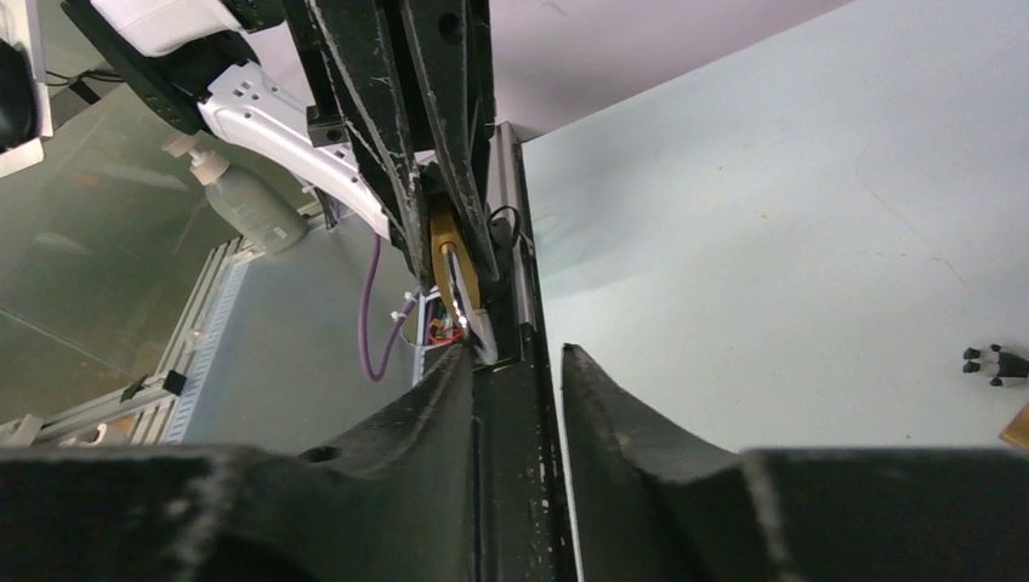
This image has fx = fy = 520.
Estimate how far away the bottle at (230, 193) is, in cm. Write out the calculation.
Physical size: about 7.2 cm
Edges: (216, 210), (249, 172)
Size in the image = sqrt((249 - 216)^2 + (210 - 172)^2) = 50 px
Depth = focal length * physical size / size in the image = 520 * 7.2 / 50 = 74.9 cm
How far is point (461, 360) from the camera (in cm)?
12.4
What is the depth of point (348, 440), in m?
0.080
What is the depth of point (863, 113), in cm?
48.8
